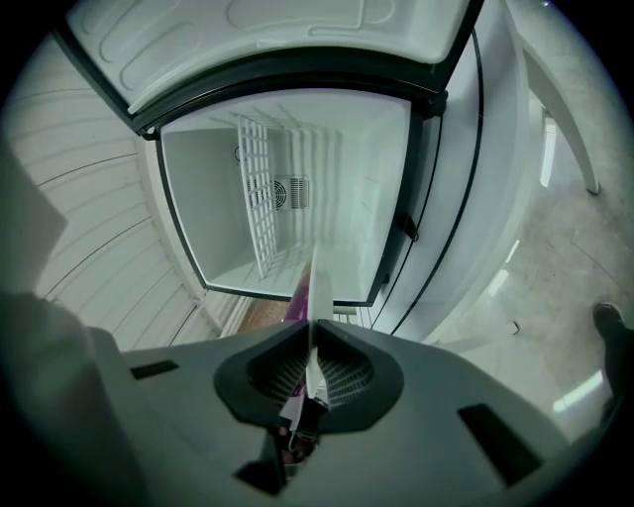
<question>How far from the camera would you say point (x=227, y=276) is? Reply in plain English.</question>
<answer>It's 37.5 cm away.</answer>
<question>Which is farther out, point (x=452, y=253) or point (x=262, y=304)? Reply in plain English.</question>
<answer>That's point (x=262, y=304).</answer>
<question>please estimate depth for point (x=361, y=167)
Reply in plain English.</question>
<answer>Its depth is about 36.0 cm.</answer>
